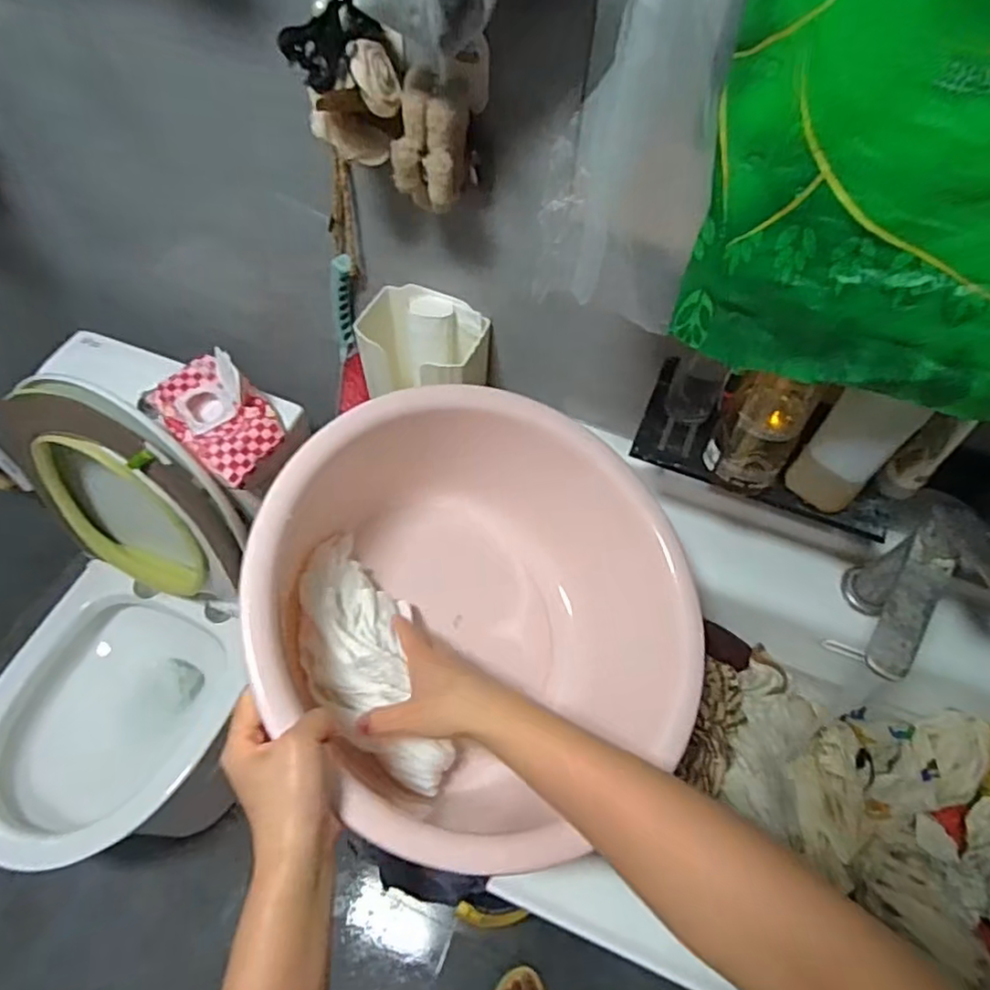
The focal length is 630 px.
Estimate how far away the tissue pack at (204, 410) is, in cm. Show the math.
Opposite edges: (175, 372), (267, 458)
True span ≈ 16.4 cm
Span in pixels = √((267 − 175)² + (458 − 372)²) = 126 px
Depth = focal length × true span ÷ span in pixels = 630 × 16.4 ÷ 126 = 82.0 cm
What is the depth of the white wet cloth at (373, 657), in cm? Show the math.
Opposite edges: (335, 536), (425, 798)
True span ≈ 24.0 cm
Span in pixels = √((425 − 335)² + (798 − 536)²) = 277 px
Depth = focal length × true span ÷ span in pixels = 630 × 24.0 ÷ 277 = 54.6 cm
